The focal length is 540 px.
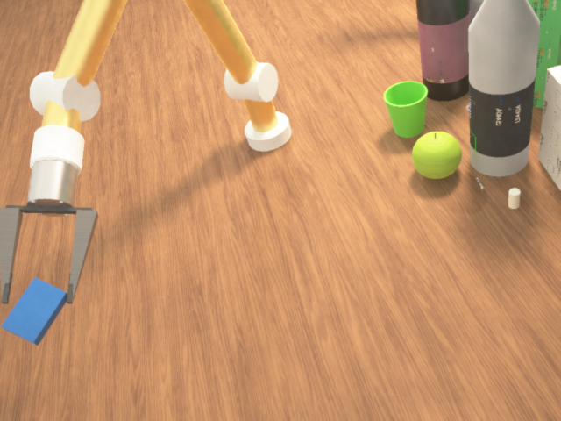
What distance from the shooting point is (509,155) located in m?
0.81

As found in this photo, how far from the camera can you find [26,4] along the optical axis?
81.45 inches

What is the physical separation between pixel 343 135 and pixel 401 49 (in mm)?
299

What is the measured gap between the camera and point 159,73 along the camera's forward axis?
1388 mm

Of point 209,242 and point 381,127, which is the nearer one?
point 209,242

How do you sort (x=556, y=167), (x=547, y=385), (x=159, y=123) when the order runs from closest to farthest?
(x=547, y=385) → (x=556, y=167) → (x=159, y=123)

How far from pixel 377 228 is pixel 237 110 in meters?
0.48

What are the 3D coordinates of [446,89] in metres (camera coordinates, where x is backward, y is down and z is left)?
(-0.990, -0.224, -0.306)

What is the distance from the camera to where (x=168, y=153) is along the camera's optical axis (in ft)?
3.69

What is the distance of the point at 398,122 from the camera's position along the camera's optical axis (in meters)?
0.94

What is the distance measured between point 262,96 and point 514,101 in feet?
1.36

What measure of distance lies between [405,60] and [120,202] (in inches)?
25.90

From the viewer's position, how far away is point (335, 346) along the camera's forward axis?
711mm

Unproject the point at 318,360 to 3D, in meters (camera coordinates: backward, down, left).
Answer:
(-0.703, 0.196, -0.050)

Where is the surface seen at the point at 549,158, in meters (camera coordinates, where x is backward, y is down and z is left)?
(-0.808, -0.078, -0.403)

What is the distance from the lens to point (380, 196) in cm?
88.2

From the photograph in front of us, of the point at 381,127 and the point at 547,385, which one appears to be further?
the point at 381,127

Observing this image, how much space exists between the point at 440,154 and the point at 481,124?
0.07m

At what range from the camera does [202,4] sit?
31.86 inches

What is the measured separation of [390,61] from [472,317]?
0.65 metres

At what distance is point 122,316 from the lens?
2.765ft

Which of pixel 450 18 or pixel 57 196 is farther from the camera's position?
pixel 450 18

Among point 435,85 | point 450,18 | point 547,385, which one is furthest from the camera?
point 435,85
